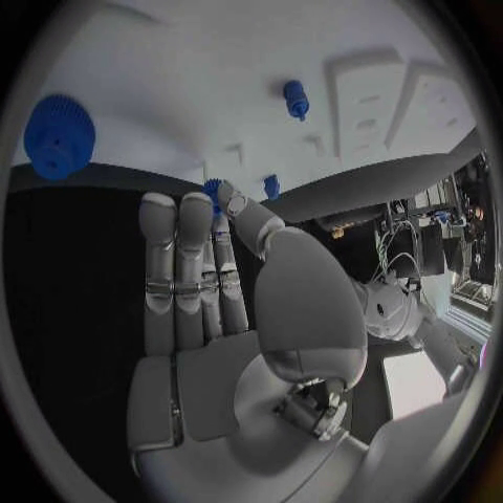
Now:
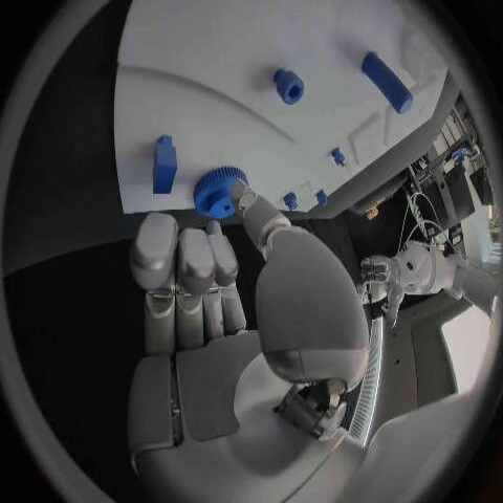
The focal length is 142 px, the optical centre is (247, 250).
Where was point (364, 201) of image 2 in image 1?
[333, 218]
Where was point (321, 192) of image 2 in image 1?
[270, 177]
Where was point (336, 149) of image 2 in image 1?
[295, 83]
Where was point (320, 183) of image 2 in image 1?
[267, 161]
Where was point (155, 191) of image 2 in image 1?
moved
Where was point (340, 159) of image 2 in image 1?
[297, 102]
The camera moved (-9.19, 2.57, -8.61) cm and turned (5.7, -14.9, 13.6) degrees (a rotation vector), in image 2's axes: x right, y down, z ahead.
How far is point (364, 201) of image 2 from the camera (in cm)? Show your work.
Match in image 1: (333, 218)
Lens distortion: too large to triangulate
Depth: about 98.1 cm
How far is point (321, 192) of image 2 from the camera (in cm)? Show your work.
Match in image 1: (270, 177)
Lens distortion: too large to triangulate
Depth: about 25.7 cm
